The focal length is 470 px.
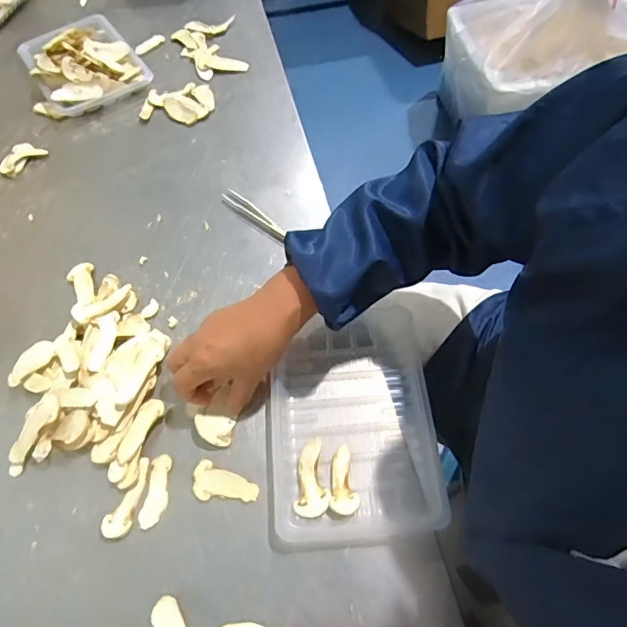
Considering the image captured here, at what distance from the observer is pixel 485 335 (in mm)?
517

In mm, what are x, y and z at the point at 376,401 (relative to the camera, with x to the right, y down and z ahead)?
(62, 86, 460)

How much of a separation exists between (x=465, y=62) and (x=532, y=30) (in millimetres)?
179

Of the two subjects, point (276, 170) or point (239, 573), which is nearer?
point (239, 573)

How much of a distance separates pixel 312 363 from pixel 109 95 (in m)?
0.502

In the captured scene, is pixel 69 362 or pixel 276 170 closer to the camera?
pixel 69 362

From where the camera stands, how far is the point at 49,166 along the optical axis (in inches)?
24.64

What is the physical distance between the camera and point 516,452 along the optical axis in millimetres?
292

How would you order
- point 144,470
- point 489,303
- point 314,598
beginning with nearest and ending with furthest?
point 314,598, point 144,470, point 489,303

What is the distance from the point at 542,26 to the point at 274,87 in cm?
96.9

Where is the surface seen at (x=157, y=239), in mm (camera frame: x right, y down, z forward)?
(-189, -90, 565)

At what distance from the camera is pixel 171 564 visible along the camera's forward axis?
1.330 ft

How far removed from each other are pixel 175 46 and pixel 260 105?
199 mm

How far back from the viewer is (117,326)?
0.502m

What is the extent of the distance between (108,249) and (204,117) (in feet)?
0.791

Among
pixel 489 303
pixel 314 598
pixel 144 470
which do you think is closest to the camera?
pixel 314 598

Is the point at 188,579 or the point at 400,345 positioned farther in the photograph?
the point at 400,345

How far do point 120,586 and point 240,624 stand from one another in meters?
0.107

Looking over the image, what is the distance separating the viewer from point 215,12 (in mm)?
762

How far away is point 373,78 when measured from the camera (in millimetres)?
1803

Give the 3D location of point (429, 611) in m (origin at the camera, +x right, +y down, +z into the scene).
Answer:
(0.093, 0.239, 0.383)

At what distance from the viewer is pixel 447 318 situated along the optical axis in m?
0.564

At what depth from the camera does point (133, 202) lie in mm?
592
